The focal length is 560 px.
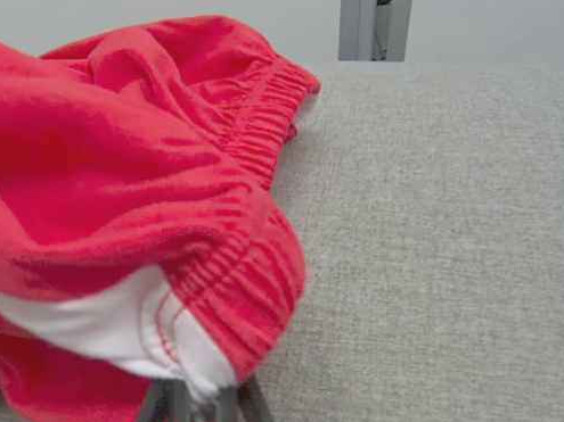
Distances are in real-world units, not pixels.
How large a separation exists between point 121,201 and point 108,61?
0.092 metres

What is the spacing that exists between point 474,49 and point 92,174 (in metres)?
0.585

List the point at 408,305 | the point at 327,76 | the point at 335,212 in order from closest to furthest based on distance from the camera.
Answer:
the point at 408,305
the point at 335,212
the point at 327,76

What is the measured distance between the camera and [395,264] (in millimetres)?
177

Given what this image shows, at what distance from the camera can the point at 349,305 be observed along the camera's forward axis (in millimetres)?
162

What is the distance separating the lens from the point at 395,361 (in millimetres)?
144

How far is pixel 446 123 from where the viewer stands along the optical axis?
0.853ft

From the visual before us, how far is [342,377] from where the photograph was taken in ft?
0.460

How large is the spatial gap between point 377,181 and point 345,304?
0.224 feet

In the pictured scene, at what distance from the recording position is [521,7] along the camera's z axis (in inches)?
23.85

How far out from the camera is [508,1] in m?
0.606

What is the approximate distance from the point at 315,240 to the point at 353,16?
48.9 cm

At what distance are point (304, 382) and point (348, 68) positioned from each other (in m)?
0.232

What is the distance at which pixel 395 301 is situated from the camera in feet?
0.534

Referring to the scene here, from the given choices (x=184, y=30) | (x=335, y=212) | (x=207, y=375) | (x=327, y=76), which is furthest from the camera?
(x=327, y=76)

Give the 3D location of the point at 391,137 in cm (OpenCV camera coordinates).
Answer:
(4.3, -2.9, 24.8)

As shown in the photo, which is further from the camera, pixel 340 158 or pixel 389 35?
pixel 389 35

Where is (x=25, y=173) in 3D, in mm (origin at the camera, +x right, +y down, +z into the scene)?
(-53, -8, 114)

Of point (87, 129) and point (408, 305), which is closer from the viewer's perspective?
point (87, 129)

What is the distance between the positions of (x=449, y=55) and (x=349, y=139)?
0.435 m

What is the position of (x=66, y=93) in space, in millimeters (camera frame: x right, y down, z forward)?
(-42, -23, 110)

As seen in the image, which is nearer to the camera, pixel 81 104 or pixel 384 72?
pixel 81 104

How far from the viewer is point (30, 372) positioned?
0.113 meters
